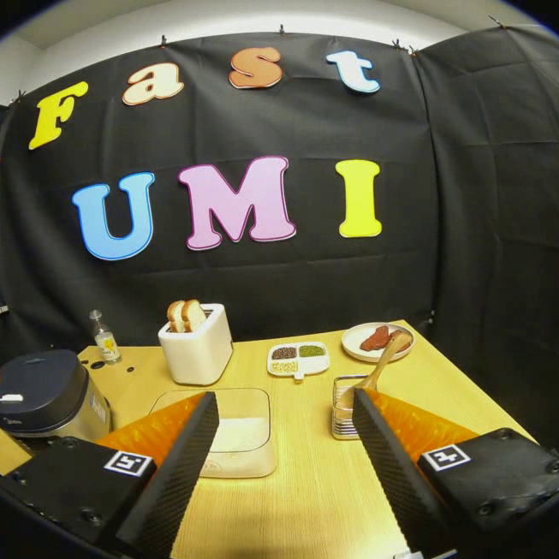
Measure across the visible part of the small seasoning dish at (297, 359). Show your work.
Actual size ~ 16.3 cm
Edges: (266, 362), (329, 362)
Size in the image = 329 - 266 = 63 px
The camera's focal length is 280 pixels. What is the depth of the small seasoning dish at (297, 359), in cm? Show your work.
Depth = focal length * actual size / size in the image = 280 * 16.3 / 63 = 72.4 cm
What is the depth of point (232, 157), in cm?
79.5
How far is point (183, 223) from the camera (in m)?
0.823
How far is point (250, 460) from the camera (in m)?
0.291
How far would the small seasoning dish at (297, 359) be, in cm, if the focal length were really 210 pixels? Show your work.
Depth = focal length * actual size / size in the image = 210 * 16.3 / 63 = 54.3 cm
